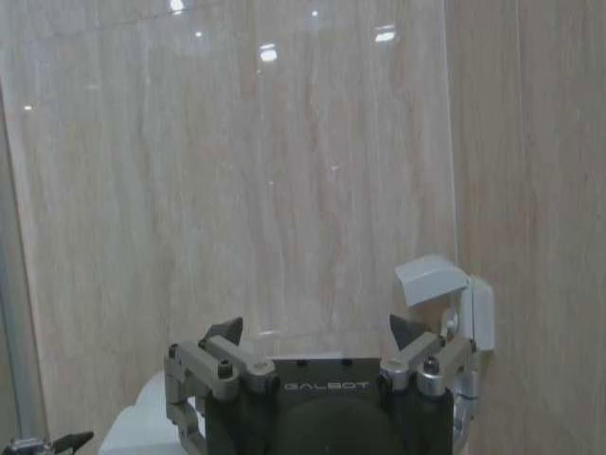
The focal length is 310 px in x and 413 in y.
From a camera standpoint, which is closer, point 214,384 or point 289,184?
point 214,384

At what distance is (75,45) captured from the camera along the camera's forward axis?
0.723 meters

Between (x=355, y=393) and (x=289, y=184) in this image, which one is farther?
(x=289, y=184)

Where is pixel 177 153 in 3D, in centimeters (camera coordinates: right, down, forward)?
(-29.3, -13.5, 71.3)

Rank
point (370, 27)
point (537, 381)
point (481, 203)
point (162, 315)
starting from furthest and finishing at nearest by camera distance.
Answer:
point (162, 315) → point (370, 27) → point (481, 203) → point (537, 381)

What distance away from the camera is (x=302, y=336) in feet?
2.364

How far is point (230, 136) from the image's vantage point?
70.0 cm

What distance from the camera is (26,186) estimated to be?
2.479 feet

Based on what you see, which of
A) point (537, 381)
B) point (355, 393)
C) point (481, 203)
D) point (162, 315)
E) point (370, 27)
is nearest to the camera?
point (355, 393)

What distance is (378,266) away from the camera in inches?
27.44

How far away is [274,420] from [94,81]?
2.732ft

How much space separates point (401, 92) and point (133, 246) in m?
0.672

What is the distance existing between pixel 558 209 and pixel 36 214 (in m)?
1.045

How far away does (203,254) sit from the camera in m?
0.725

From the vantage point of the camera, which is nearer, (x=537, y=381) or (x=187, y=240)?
(x=537, y=381)

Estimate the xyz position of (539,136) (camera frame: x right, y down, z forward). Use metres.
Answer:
(0.306, -0.091, 0.399)

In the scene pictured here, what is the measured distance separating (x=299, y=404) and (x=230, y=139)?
633 millimetres

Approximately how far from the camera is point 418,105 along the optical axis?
0.665 m

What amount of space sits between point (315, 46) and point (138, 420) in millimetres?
633

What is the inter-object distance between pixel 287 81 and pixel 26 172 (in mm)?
660

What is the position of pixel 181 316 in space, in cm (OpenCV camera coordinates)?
(-29.6, 15.3, 74.0)

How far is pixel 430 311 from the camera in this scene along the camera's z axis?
689 mm

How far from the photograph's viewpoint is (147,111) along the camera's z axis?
2.339 ft
